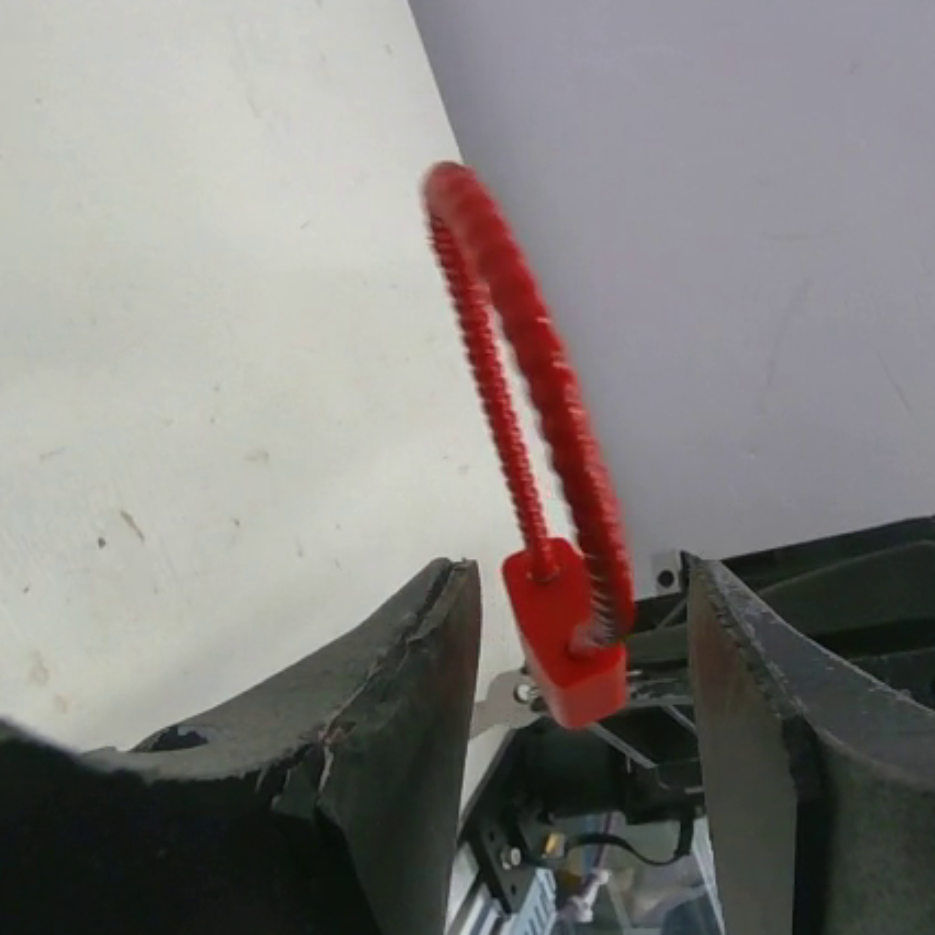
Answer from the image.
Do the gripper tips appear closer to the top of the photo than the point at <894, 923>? Yes
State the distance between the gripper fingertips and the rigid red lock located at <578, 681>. About 41mm
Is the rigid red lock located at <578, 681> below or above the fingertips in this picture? Below
